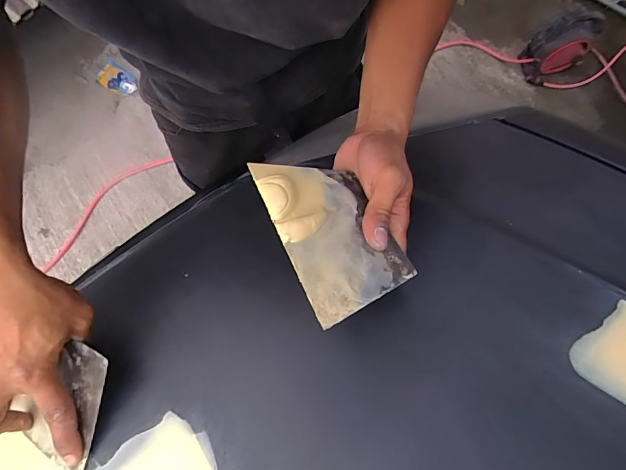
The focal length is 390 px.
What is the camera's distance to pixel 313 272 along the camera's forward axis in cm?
27.9

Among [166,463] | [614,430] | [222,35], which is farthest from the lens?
[222,35]

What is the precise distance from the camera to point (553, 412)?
0.300m

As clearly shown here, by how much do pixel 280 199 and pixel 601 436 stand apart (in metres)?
0.298

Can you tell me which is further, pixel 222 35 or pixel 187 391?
pixel 222 35

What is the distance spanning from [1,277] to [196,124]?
354 millimetres

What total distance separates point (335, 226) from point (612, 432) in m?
0.257

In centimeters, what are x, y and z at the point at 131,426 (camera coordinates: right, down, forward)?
(-15.3, 16.2, 33.7)

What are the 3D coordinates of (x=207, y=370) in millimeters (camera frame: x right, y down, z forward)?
(-92, 119, 345)

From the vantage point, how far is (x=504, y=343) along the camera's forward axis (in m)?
0.339

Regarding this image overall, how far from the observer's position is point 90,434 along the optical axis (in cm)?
33.0

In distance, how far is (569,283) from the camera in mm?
331

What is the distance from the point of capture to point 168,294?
394mm

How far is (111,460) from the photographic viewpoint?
0.328 m

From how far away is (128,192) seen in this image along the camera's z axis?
148.7 cm

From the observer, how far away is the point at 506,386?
0.325 m

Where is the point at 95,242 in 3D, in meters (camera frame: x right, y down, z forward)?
(-0.777, 0.028, 1.433)

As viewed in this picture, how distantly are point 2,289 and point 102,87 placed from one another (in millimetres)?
1514

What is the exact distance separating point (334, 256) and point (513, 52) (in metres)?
1.815

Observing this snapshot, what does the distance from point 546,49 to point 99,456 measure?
191.5 cm

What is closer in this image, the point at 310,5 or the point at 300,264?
the point at 300,264

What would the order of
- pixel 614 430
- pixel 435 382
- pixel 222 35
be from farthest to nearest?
pixel 222 35, pixel 435 382, pixel 614 430

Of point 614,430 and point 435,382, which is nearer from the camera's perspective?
point 614,430
